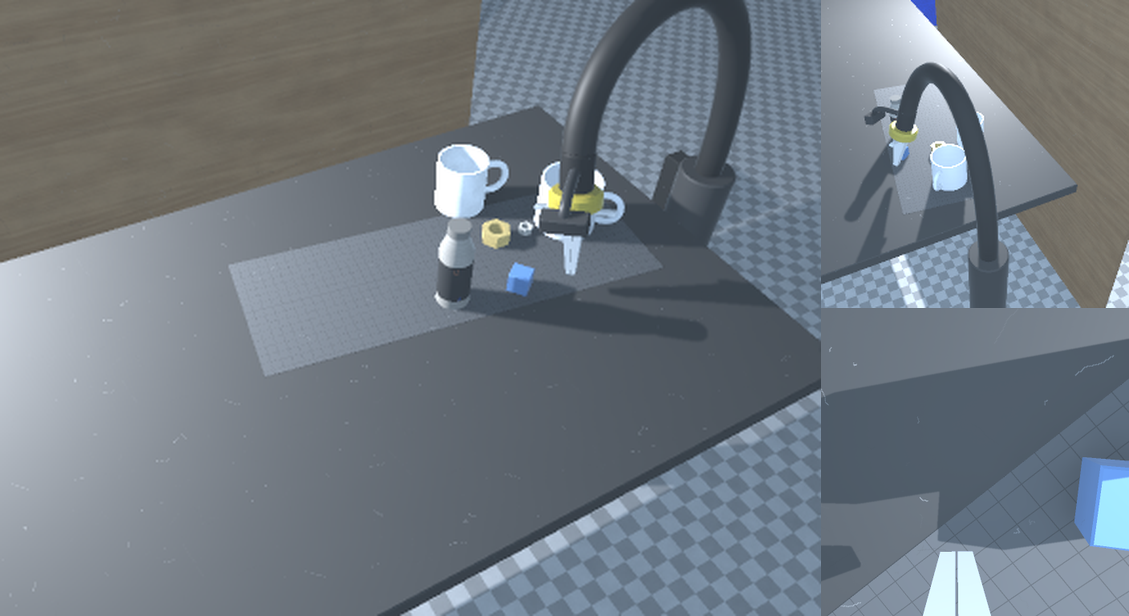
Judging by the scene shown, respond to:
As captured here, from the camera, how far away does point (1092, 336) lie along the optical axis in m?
0.132

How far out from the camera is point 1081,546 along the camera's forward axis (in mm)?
143

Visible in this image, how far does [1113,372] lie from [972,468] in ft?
0.234

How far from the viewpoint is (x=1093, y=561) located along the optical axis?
0.143m

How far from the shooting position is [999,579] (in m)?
0.149

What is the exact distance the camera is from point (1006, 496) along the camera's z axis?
14.4cm

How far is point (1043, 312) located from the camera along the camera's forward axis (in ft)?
0.437

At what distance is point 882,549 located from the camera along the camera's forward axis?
0.506 ft

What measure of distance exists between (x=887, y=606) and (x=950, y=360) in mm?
125

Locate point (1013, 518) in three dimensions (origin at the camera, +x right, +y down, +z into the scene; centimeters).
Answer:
(1.8, 2.6, 14.5)

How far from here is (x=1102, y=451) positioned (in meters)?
0.137

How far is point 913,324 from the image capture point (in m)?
0.139

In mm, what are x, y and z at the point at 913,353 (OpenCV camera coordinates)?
(-28, -49, 141)

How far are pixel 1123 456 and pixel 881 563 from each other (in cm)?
12.3

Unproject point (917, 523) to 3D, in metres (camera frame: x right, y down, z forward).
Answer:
(-0.028, 0.030, 0.150)

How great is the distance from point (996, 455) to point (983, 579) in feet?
0.197
